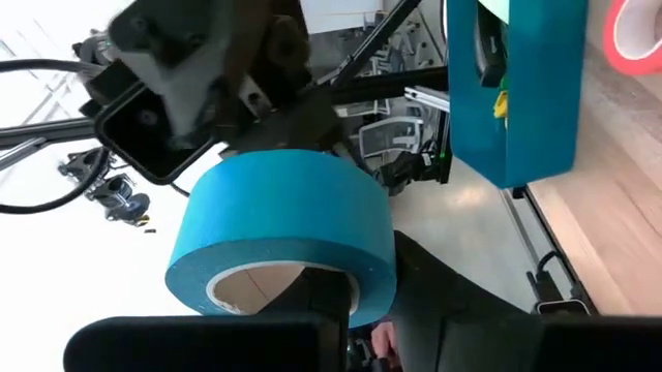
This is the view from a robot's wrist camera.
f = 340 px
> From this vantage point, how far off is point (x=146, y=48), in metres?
0.126
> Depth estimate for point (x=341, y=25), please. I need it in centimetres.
433.2
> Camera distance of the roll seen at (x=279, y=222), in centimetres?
7.4
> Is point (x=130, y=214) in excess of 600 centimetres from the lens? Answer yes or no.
No
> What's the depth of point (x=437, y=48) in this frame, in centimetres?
323.9
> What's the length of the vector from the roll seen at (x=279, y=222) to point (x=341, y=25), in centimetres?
476.1
